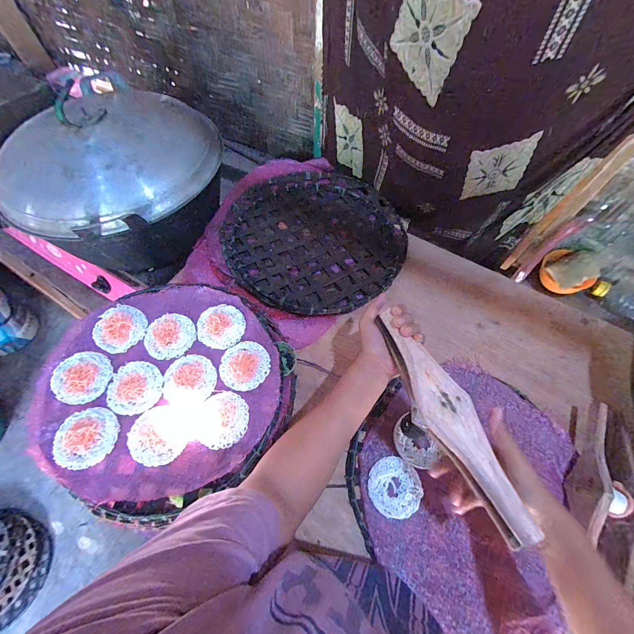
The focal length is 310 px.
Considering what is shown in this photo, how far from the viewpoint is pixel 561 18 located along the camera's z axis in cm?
39.8

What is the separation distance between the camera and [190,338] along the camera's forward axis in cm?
50.2

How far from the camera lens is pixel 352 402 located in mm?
416

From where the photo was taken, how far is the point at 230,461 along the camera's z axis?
1.395 ft

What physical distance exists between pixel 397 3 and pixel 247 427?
673mm

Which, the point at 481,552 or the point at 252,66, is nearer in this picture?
the point at 481,552

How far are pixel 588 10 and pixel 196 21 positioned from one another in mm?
884

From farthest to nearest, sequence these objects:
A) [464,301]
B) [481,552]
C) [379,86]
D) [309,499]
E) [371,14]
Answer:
[464,301]
[379,86]
[371,14]
[481,552]
[309,499]

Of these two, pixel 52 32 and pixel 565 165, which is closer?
pixel 565 165

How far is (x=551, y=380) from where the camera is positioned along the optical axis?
56.6cm

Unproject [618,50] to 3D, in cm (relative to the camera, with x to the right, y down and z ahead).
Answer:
(38.2, -33.8, 39.5)

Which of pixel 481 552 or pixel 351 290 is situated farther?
pixel 351 290

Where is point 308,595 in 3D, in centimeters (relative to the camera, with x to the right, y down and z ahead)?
(-0.8, 23.5, 25.5)

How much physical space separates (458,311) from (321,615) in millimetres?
557

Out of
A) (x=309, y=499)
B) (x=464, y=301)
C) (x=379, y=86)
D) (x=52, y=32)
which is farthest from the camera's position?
(x=52, y=32)

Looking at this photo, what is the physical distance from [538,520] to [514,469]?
5.2 centimetres

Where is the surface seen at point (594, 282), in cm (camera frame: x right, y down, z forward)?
(63.8, -8.0, 70.9)

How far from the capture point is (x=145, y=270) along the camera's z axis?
0.714 m

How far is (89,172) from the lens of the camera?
56.1 cm

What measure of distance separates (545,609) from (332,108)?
912 millimetres

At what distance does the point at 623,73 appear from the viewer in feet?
1.331

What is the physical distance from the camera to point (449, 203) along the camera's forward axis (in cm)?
67.2

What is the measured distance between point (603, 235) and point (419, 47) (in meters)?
0.566
